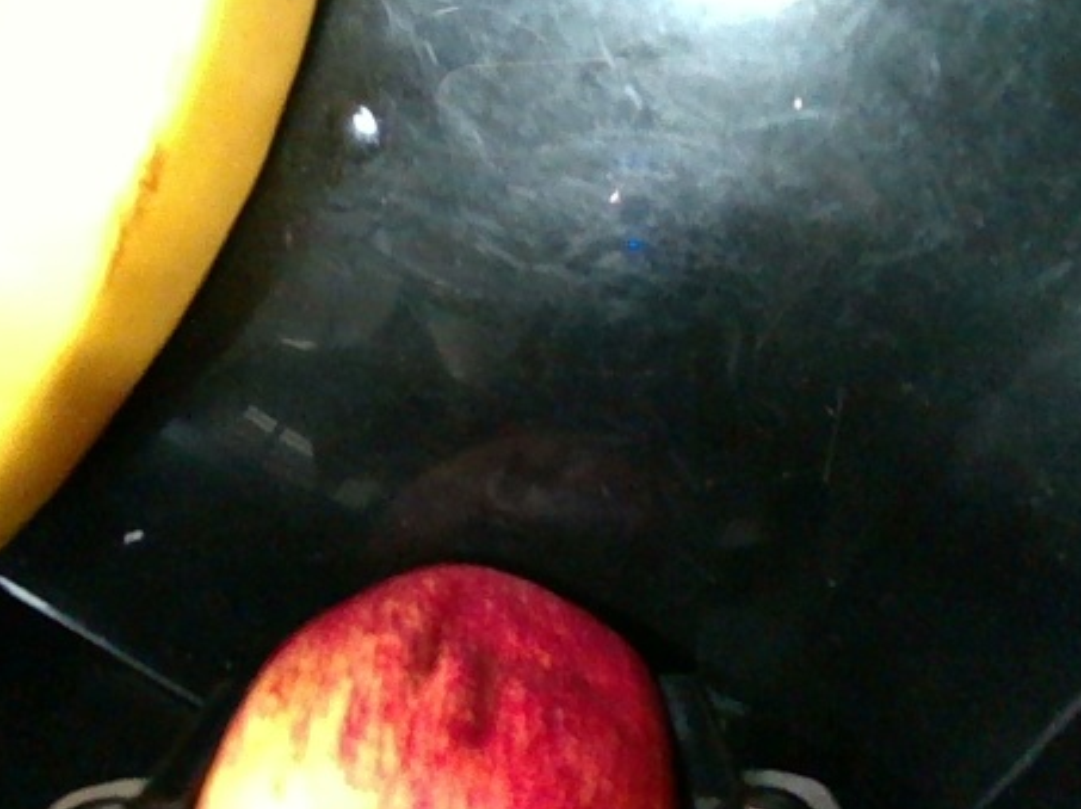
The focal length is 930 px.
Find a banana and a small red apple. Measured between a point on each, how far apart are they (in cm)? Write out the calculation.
Banana: pixel (63, 189), depth ≈ 11.5 cm
Small red apple: pixel (447, 750), depth ≈ 11.4 cm
Difference across the image ≈ 8.4 cm
Depth difference = 11.5 - 11.4 = 0.1 cm
Total distance = sqrt(difference across the image^2 + depth difference^2) = sqrt(8.4^2 + 0.1^2) = 8.4 cm
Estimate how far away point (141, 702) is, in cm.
17.3
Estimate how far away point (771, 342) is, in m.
0.146
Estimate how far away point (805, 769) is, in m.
0.166
